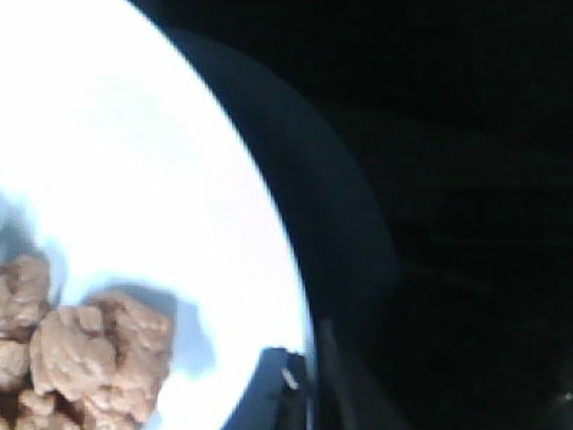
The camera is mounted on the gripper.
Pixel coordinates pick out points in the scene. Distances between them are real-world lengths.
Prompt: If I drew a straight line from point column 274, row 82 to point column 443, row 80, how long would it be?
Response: around 1.5 inches

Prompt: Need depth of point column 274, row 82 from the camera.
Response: around 6.1 inches

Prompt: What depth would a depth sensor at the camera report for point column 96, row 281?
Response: around 6.4 inches

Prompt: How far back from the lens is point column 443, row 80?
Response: around 5.7 inches

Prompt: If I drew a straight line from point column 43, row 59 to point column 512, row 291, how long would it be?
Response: around 4.4 inches

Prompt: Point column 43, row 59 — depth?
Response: around 6.2 inches

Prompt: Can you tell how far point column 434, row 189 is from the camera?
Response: around 5.7 inches

